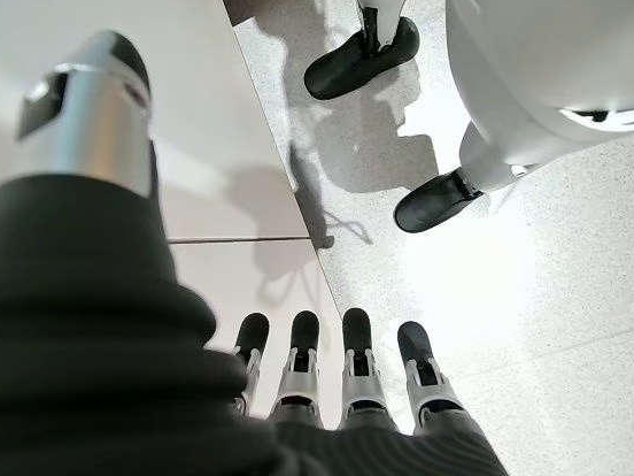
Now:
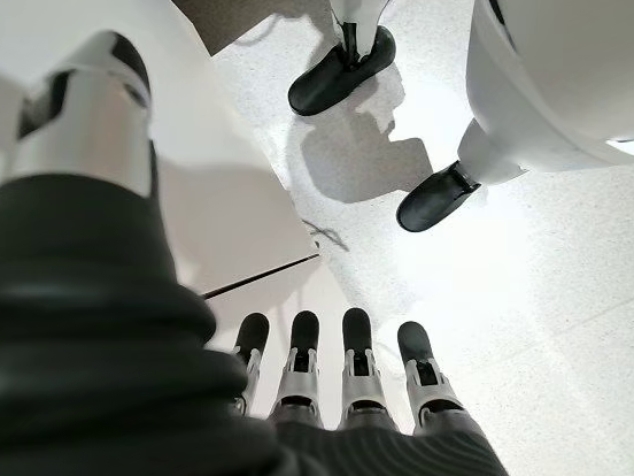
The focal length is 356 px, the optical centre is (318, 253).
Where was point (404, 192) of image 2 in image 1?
[406, 190]
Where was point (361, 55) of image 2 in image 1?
[381, 44]
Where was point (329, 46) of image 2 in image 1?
[351, 31]
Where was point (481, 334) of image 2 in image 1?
[459, 344]
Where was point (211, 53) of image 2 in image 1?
[234, 22]
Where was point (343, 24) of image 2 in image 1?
[364, 9]
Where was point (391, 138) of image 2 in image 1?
[399, 133]
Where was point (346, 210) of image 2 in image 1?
[344, 200]
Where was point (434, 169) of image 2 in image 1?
[439, 171]
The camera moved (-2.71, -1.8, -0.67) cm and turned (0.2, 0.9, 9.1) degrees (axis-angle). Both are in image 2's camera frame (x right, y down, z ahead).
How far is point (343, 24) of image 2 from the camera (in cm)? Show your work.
In image 1: (364, 9)
Lens distortion: too large to triangulate
Depth by eye ≈ 46.6 cm
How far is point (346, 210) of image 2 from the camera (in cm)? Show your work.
In image 1: (344, 200)
Lens distortion: small
Without the rotation = (344, 200) rotated by (-0.2, -0.9, -9.1) degrees = (330, 198)
Shift in x = 330 - 346 = -16 px
Pixels from centre = 330 - 318 = 12 px
Depth = (focal length · move right - pixels from centre · move ahead) / shift = (356 · (-2.71) - 12 · (-0.67)) / (-16) = (-964.76 - (-8.04)) / (-16) = -956.72 / (-16) = 59.8 cm
